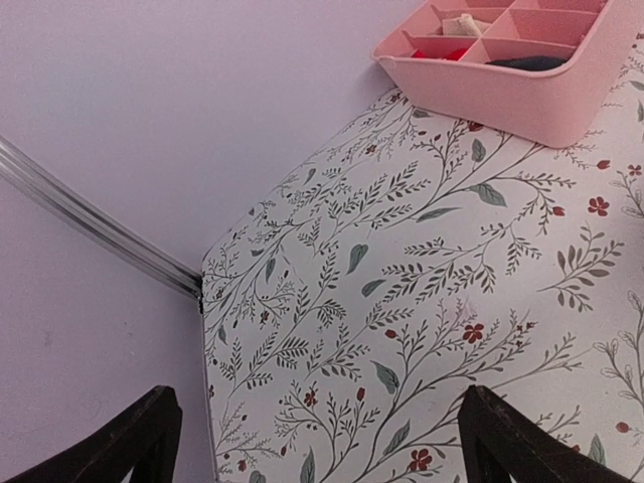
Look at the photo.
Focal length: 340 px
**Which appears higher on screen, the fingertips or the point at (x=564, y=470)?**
The fingertips are higher in the 2D image.

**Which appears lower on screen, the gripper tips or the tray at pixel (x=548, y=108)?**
The gripper tips are lower in the image.

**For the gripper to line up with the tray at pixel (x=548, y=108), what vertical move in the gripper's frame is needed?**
Just 86 mm up.

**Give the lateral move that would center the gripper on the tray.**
From here, 160 mm to the right.

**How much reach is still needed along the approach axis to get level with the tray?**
150 mm in the pointing direction.

